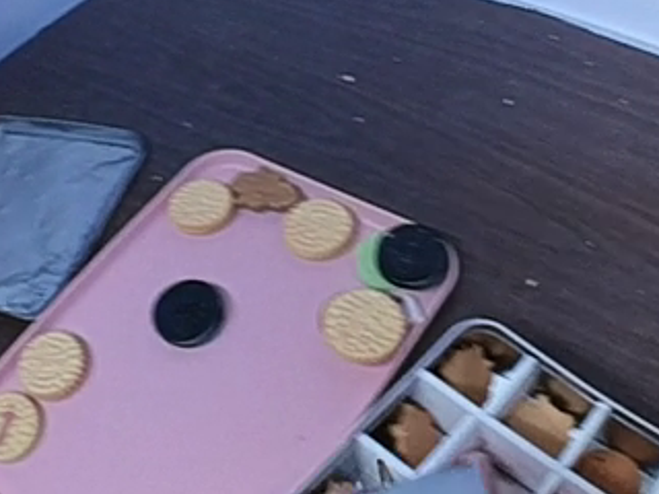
How far does the camera sit from the spot at pixel (114, 36)?
Options: 26.6 inches | 63.4 inches | 41.1 inches
26.6 inches
Give me the range from the camera to the spot at pixel (410, 31).
Options: 24.5 inches | 41.5 inches
24.5 inches
What's the distance from my viewpoint to the spot at pixel (388, 435)?
Options: 13.8 inches | 23.7 inches
13.8 inches
How far does the camera sit from the spot at pixel (412, 455)?
Options: 19.7 inches | 13.5 inches
13.5 inches
